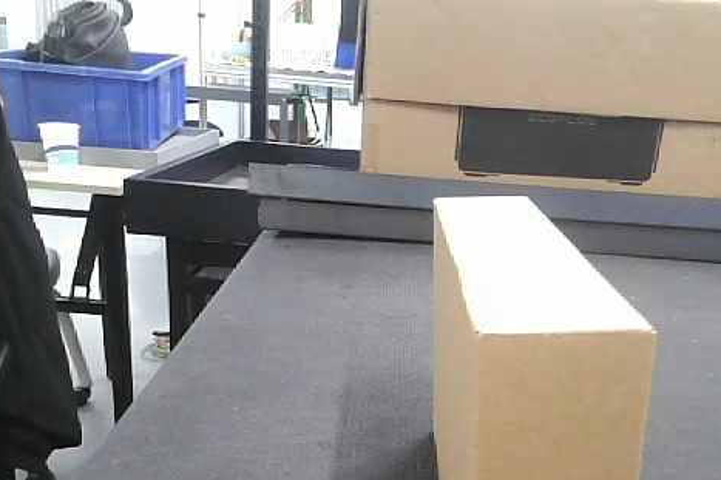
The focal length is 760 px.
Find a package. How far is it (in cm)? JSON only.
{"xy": [533, 91], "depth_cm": 89.8}
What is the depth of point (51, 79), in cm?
148.4
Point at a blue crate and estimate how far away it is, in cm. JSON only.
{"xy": [128, 108], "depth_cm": 152.4}
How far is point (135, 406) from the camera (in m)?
0.501
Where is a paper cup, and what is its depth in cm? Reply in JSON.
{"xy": [59, 135], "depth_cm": 143.9}
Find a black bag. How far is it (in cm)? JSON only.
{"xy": [87, 37], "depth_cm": 152.9}
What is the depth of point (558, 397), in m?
0.232
